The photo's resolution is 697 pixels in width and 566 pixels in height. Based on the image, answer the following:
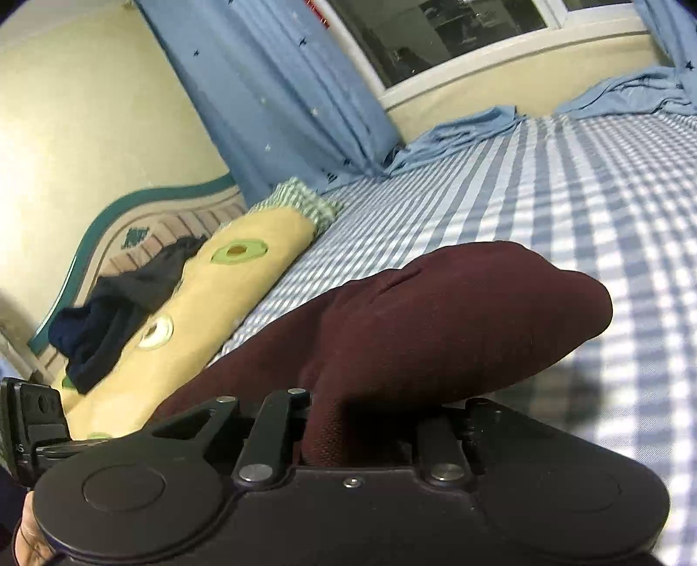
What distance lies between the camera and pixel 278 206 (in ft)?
3.064

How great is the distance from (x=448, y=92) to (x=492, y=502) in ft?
4.275

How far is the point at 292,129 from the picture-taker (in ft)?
4.370

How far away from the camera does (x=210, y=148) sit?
4.986 ft

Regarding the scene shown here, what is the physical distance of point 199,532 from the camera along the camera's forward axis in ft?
0.123

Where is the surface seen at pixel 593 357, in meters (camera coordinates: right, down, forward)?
(0.205, 0.048, 0.220)

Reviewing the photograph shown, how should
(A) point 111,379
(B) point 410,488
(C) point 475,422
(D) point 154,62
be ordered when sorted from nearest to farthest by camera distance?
(B) point 410,488, (C) point 475,422, (A) point 111,379, (D) point 154,62

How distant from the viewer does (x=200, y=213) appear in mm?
1469

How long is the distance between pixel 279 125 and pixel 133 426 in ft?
4.539

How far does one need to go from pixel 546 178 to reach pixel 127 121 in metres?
1.799

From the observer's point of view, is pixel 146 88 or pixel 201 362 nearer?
pixel 201 362

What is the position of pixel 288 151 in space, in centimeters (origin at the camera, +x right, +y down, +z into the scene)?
(-31.4, -73.7, 145.8)

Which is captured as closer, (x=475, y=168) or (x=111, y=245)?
(x=475, y=168)

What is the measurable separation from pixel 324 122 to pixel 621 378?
1.274 meters

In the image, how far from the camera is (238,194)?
1650mm

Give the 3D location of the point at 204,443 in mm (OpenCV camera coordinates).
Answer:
(-34, 33, 64)

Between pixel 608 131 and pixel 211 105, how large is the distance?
1.729 metres

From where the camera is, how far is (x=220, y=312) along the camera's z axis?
2.284 ft

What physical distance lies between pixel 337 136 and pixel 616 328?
1.202 meters

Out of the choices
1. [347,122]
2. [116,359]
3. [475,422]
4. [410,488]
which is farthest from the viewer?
[347,122]

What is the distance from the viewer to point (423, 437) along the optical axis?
71 mm

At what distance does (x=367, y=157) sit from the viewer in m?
1.153

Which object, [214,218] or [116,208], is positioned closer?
[116,208]
